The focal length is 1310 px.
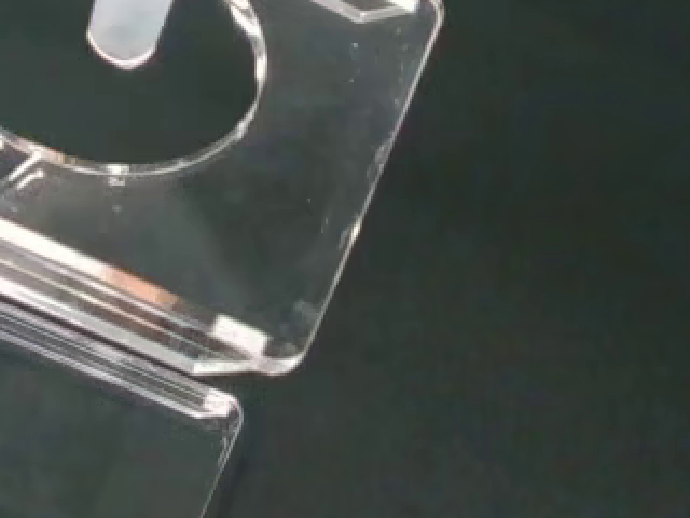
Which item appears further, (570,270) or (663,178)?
(663,178)

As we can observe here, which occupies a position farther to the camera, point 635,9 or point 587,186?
point 635,9

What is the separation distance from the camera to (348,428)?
0.37m

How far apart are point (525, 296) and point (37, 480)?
0.520 feet

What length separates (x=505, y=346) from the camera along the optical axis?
399 millimetres

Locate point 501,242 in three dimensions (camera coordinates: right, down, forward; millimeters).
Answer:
(50, -5, 420)

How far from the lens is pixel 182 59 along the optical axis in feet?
0.63

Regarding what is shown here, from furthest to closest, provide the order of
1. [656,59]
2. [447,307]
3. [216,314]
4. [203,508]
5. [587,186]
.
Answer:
1. [656,59]
2. [587,186]
3. [447,307]
4. [203,508]
5. [216,314]

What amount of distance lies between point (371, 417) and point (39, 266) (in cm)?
21.4

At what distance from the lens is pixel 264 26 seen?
200 mm

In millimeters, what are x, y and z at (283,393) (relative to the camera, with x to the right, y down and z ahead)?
(-17, 38, 371)

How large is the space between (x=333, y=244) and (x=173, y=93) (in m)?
0.03

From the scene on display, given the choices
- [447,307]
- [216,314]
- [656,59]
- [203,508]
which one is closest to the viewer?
[216,314]

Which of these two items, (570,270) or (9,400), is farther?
(570,270)

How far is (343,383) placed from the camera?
37.8 cm

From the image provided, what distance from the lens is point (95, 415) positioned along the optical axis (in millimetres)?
352

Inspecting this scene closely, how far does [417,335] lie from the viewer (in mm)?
393

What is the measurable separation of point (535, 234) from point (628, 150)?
0.187 feet

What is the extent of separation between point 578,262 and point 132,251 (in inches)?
10.74

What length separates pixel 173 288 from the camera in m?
0.17

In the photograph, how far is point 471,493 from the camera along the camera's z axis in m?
0.37

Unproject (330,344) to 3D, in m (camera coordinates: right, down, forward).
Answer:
(-0.004, 0.025, 0.384)
